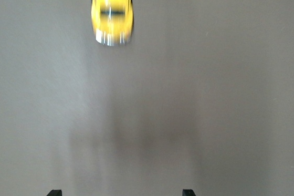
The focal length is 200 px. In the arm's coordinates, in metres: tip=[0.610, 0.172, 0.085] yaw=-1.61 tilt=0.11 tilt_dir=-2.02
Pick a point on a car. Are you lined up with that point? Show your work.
Car: pixel (112, 16)
Where the gripper would land: (119, 156)
Gap right in the picture ~ -0.004 m
Gap up in the picture ~ 0.163 m
Picture right, in the arm's axes = (cos(yaw), sin(yaw)) = (cos(-1.61), sin(-1.61)) = (-0.039, -0.999)
Picture up, in the arm's axes = (-sin(yaw), cos(yaw)) = (0.999, -0.039)
Move = gap right * picture right + gap up * picture up = -0.004 * (-0.039, -0.999) + 0.163 * (0.999, -0.039) = (0.163, -0.002) m
Goal = tip + move = (0.610, 0.172) + (0.163, -0.002) = (0.773, 0.170) m
Length of the move = sqrt(0.163**2 + (-0.002)**2) = 0.163 m
Lined up (within 0.02 m)? 0.163 >= 0.02, so no
